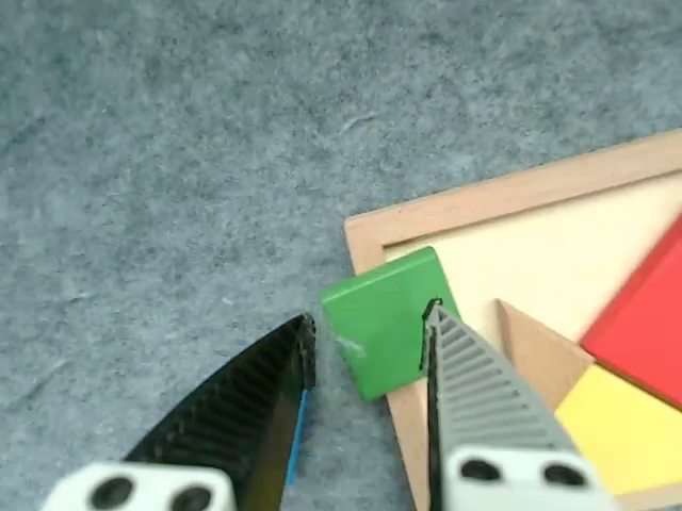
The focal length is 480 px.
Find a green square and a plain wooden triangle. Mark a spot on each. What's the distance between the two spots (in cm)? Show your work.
Green square: pixel (375, 308), depth ≈ 12.9 cm
Plain wooden triangle: pixel (548, 361), depth ≈ 14.5 cm
Offset in the image plane ≈ 5.6 cm
Depth offset = 14.5 − 12.9 = 1.6 cm
Distance = √(offset in the image plane² + depth offset²) = √(5.6² + 1.6²) = 5.8 cm
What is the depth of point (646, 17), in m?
0.130
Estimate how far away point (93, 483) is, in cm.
7.1
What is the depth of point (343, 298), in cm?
13.0
